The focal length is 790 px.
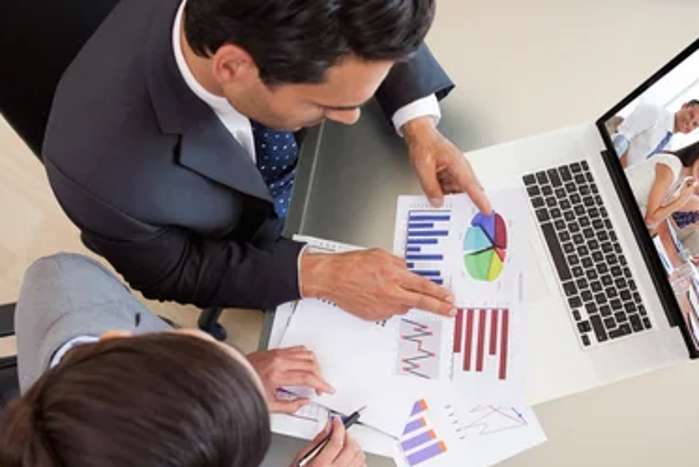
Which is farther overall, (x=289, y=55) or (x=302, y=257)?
(x=302, y=257)

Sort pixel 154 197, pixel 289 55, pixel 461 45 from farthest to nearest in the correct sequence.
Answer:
1. pixel 461 45
2. pixel 154 197
3. pixel 289 55

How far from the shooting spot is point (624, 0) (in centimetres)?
127

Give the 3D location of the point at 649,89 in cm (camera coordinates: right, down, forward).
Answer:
(39, -19, 109)

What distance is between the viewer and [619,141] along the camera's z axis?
1.14 metres

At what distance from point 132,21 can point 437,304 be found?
56 centimetres

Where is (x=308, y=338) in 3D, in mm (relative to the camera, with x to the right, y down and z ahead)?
(-57, 145, 1083)

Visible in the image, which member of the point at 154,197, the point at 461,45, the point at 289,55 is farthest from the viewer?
the point at 461,45

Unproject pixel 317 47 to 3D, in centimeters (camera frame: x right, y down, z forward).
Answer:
(-4, -20, 88)

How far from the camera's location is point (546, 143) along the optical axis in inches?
46.2

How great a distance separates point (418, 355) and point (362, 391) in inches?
3.5

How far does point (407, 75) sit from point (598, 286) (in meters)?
0.39

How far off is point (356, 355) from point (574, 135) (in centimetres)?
45

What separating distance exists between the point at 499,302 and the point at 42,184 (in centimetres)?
142

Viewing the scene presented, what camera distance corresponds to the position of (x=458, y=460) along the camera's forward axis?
3.26 feet

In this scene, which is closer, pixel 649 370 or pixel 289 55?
pixel 289 55

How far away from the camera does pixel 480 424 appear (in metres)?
1.01

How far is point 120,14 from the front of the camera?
108cm

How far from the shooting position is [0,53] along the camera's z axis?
1.08 meters

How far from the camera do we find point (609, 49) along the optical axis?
124 cm

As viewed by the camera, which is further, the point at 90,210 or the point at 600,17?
the point at 600,17

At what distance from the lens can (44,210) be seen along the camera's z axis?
2.01 metres

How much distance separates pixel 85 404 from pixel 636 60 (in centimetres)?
95
